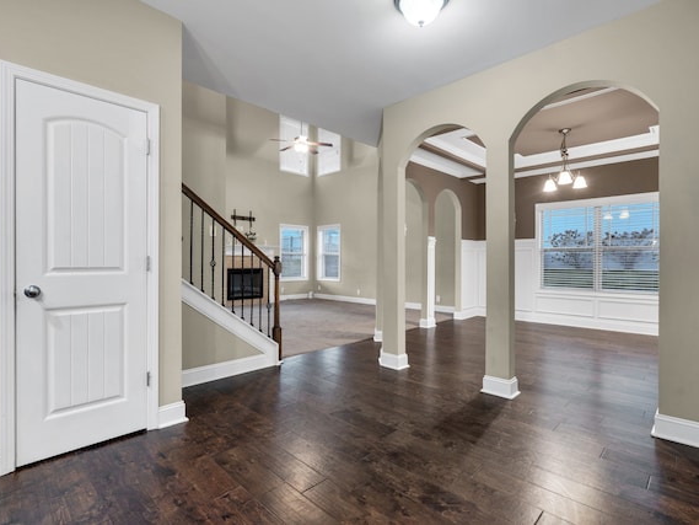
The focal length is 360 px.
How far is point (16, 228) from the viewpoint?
2045 millimetres

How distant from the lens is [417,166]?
6.13m

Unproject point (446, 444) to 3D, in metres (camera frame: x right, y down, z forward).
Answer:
(0.61, 1.14, 2.25)

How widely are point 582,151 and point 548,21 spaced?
3829 mm

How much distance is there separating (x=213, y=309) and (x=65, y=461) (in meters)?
1.52

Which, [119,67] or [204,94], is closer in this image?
[119,67]

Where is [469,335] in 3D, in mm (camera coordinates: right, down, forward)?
(1857, 1115, 5501)

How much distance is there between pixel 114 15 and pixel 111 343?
207 cm

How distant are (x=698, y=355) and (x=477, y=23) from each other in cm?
261

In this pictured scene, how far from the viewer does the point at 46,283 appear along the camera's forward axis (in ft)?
7.04

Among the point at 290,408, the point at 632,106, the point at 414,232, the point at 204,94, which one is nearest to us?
the point at 290,408

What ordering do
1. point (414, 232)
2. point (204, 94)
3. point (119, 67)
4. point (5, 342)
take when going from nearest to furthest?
1. point (5, 342)
2. point (119, 67)
3. point (204, 94)
4. point (414, 232)

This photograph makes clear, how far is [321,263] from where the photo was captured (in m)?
10.5

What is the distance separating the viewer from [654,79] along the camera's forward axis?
2.29 metres

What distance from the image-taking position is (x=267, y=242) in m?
9.67

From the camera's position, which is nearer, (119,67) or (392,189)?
(119,67)

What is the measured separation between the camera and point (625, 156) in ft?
18.1

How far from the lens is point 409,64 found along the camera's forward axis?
10.1ft

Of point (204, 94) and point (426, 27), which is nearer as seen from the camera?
point (426, 27)

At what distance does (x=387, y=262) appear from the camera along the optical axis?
4.01m

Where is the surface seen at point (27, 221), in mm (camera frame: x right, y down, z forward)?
(-1767, -223, 2080)

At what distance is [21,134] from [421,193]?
519 centimetres

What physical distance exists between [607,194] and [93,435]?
7.10 meters
